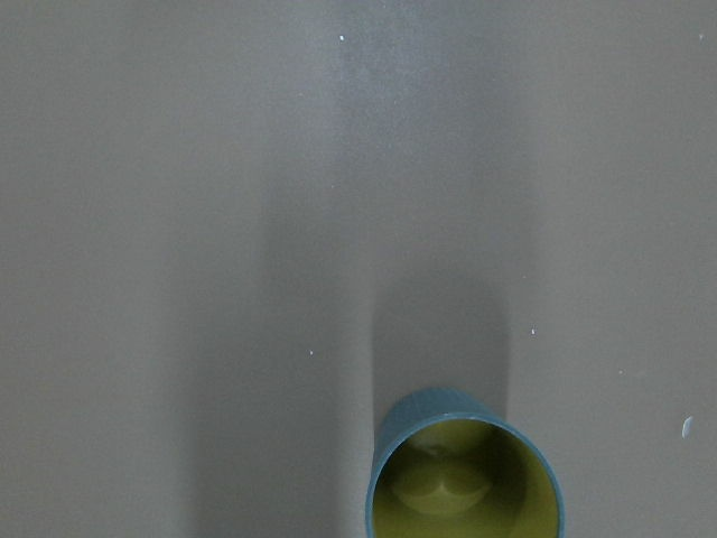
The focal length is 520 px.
depth of the surface at (238, 258) = 323 millimeters
the surface at (171, 174) z distance from camera = 328 millimeters
distance camera to the surface at (361, 185) = 323 millimeters
the surface at (510, 241) ↔ the surface at (238, 258) distance = 168 millimeters
distance from camera to the surface at (14, 283) = 328 millimeters
lens-to-surface at (633, 482) distance = 302 millimeters
the surface at (510, 241) distance from viewpoint = 316 millimeters
